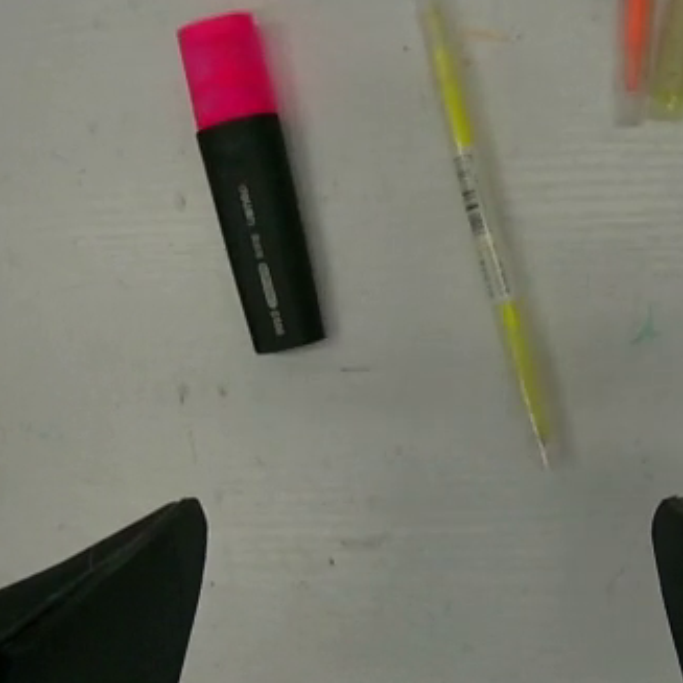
Query: How much jaw opening does the black-and-pink highlighter at x=241, y=140 require in mm?
Result: 25 millimetres
Query: So how long's the black-and-pink highlighter at x=241, y=140 in mm?
Result: 103 millimetres
Query: How far off is the black-and-pink highlighter at x=241, y=140 from the yellow-capped pen at x=431, y=1 in mm?
Result: 72 millimetres
